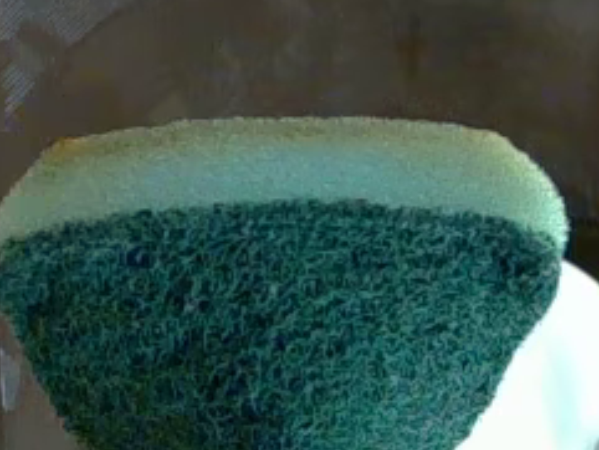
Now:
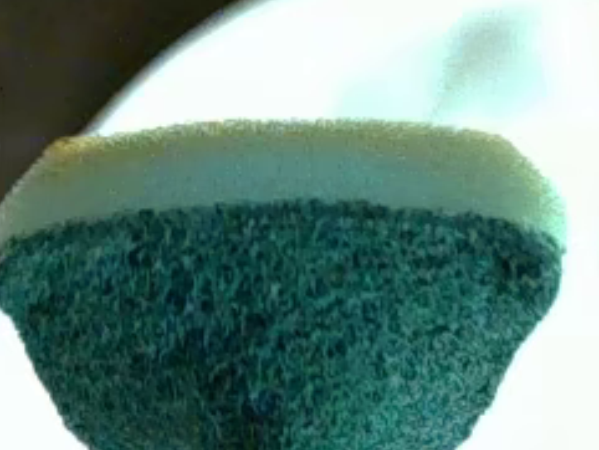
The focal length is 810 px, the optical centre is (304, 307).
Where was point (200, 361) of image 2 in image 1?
on the gripper
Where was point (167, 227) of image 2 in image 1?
moved
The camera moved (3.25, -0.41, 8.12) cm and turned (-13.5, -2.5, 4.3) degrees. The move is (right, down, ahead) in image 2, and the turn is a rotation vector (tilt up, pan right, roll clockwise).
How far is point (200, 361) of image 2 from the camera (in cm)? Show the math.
Same point in image 1: it moves with the camera, so can't triangulate
Depth ~ 7.9 cm
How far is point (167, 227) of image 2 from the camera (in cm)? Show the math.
Same point in image 1: it moved, so can't triangulate
Depth ~ 7.3 cm
